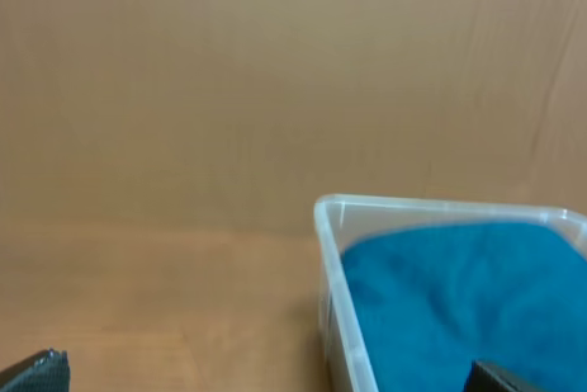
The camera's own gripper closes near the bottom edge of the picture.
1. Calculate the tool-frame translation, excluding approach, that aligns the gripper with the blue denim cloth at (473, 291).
6.3in right and 4.2in down
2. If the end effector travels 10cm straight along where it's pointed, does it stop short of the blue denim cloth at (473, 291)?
yes
